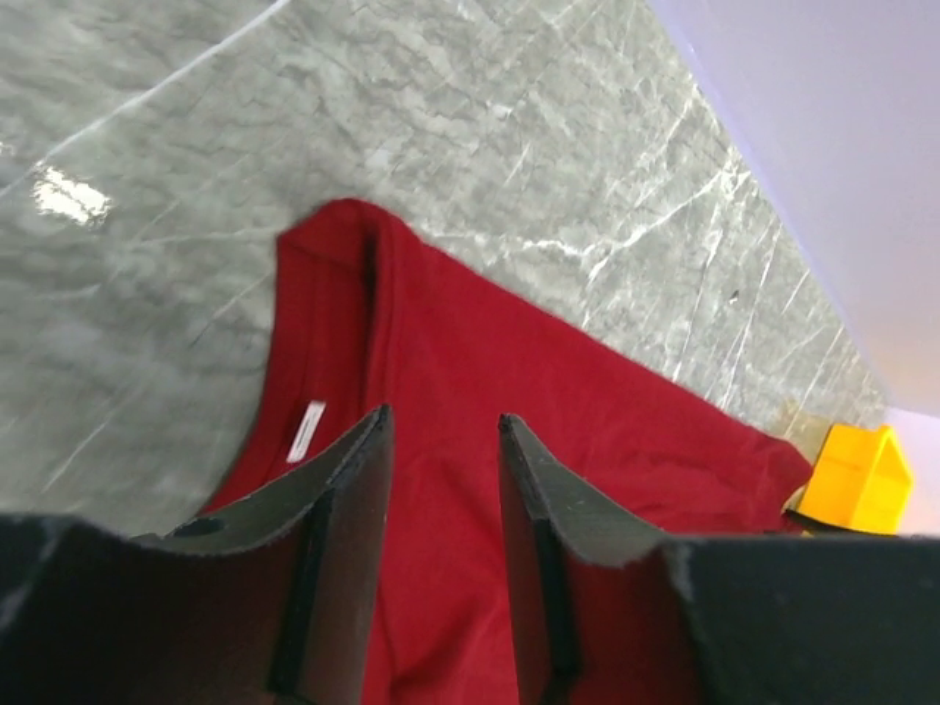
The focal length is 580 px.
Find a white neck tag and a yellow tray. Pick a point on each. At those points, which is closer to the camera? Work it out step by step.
White neck tag: pixel (307, 431), depth ≈ 25.9 cm
Yellow tray: pixel (858, 476), depth ≈ 68.2 cm
Depths: 25.9 < 68.2
Closer: white neck tag
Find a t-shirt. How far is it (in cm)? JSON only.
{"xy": [485, 354], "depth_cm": 31.4}
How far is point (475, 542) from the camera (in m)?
0.347
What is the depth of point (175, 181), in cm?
20.9
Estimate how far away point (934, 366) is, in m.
0.688
